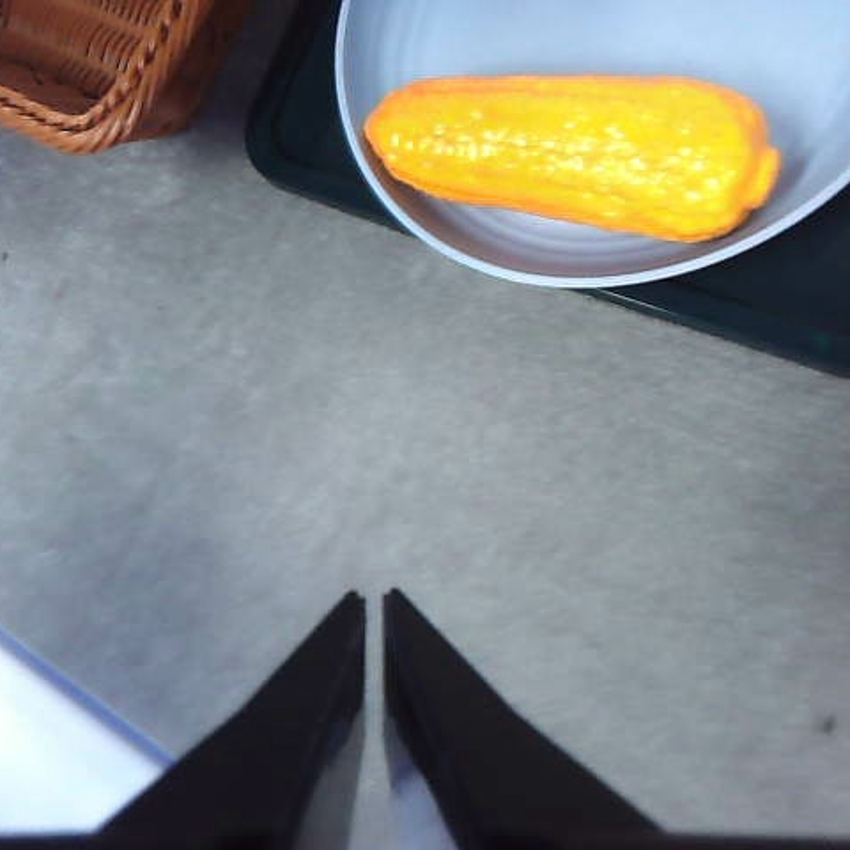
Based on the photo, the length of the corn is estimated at 13.7 centimetres.
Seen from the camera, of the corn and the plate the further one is the plate.
